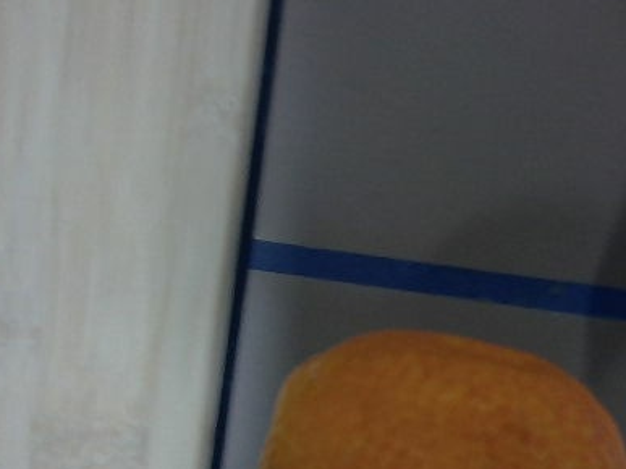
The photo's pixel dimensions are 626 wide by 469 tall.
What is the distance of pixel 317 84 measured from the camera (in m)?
0.22

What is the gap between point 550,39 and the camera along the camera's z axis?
0.21 m

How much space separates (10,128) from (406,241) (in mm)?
123

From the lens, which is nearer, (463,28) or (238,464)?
(463,28)

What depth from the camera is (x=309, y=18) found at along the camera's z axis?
0.22m

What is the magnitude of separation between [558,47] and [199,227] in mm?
118

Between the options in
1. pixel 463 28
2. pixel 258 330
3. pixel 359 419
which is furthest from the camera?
pixel 258 330

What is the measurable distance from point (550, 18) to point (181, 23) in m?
0.10

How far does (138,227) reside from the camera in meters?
0.23

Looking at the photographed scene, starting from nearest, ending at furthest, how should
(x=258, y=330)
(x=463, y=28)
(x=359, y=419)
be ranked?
(x=359, y=419), (x=463, y=28), (x=258, y=330)

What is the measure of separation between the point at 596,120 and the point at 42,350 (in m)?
0.18

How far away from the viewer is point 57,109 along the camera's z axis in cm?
23.0

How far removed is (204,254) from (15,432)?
89 millimetres

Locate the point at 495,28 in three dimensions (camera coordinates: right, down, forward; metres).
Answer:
(0.052, -0.059, 0.214)

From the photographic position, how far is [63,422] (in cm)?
24.9

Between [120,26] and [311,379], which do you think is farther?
[120,26]

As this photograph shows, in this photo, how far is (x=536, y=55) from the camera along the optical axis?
0.21 m

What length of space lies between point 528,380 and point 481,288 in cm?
9.7

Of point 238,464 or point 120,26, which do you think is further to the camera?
point 238,464

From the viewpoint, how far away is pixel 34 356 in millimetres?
245

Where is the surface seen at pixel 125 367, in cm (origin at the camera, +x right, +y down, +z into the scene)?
(-5.9, 4.2, 24.2)

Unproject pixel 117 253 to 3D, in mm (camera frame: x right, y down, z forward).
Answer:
(-60, 6, 235)

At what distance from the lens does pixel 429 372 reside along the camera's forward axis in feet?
0.43
